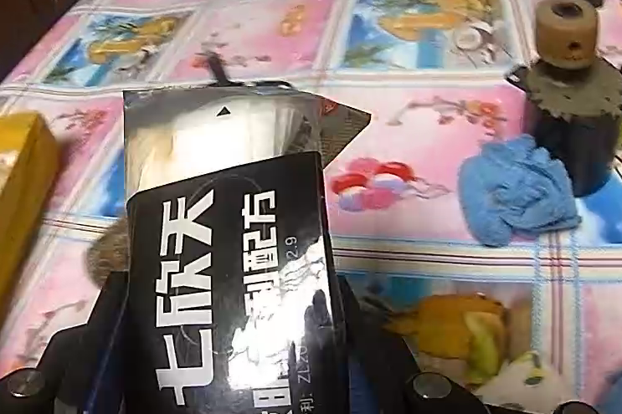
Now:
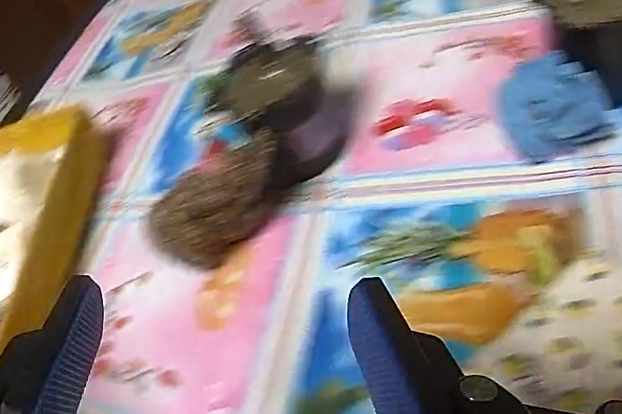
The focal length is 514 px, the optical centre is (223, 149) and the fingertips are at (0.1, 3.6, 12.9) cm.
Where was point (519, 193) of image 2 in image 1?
[468, 275]
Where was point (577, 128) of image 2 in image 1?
[537, 220]
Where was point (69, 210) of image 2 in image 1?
[13, 221]
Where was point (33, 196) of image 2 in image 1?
out of view
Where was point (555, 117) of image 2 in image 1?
[517, 207]
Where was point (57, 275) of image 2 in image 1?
out of view
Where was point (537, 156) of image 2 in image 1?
[492, 240]
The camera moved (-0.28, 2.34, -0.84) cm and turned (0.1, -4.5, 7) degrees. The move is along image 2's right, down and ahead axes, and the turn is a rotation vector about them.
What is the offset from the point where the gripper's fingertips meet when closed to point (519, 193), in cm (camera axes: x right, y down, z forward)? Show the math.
Same point in image 1: (468, 275)
Lens distortion: too large to triangulate
Depth by eye ≈ 21.6 cm
Right of the camera ≈ 14.2 cm
Down from the camera ≈ 2.1 cm
From the fingertips = (right, down, depth) − fingertips = (14.2, 2.1, 21.6) − (0.1, 3.6, 12.9) = (14.1, -1.5, 8.7) cm
Is that point where the fingertips would close? no
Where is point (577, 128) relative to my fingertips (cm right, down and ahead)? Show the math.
Same point in image 1: (537, 220)
Lens distortion: too large to triangulate
Depth by eye ≈ 19.5 cm
Right of the camera ≈ 16.3 cm
Down from the camera ≈ -1.0 cm
From the fingertips = (right, down, depth) − fingertips = (16.3, -1.0, 19.5) − (0.1, 3.6, 12.9) = (16.2, -4.6, 6.6) cm
Is that point where the fingertips would close? no
